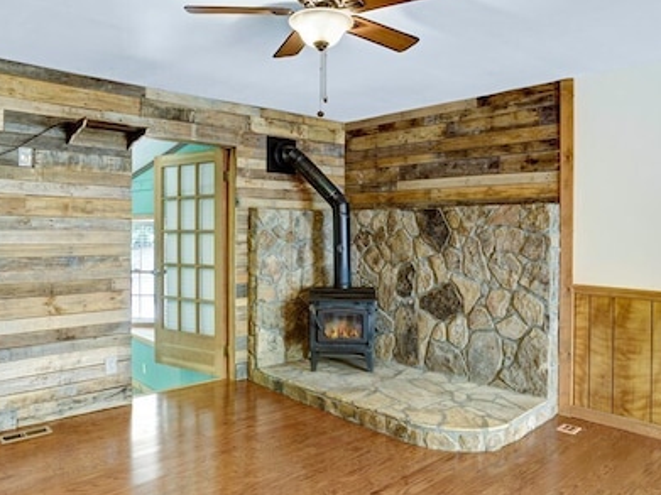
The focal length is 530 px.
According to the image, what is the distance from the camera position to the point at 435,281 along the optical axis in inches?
175

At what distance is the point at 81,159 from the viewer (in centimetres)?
375

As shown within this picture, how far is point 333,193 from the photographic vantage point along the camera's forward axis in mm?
4583

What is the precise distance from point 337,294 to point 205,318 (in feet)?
4.41

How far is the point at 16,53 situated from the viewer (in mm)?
3251

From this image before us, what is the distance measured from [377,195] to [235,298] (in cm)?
163

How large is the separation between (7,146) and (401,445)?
125 inches

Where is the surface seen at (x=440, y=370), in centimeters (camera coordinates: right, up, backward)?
(91, -102, -439)

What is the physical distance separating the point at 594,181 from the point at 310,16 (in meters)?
2.47

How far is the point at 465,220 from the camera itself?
4.24 m

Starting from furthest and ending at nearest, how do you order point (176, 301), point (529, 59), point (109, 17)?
point (176, 301)
point (529, 59)
point (109, 17)

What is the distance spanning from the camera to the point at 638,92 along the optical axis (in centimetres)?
349

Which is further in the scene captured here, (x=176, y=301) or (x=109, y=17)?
(x=176, y=301)

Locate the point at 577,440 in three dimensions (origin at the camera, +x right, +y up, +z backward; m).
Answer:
(1.59, -1.24, -3.43)

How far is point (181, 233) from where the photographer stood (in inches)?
202

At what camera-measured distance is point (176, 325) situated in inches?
203

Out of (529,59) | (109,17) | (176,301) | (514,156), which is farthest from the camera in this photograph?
(176,301)

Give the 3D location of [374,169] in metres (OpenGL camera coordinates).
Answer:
(0.42, 0.74, -5.04)

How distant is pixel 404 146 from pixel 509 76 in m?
1.26

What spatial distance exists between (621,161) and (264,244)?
2.82 metres

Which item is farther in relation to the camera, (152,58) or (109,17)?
(152,58)

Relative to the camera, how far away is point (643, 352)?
3.52m
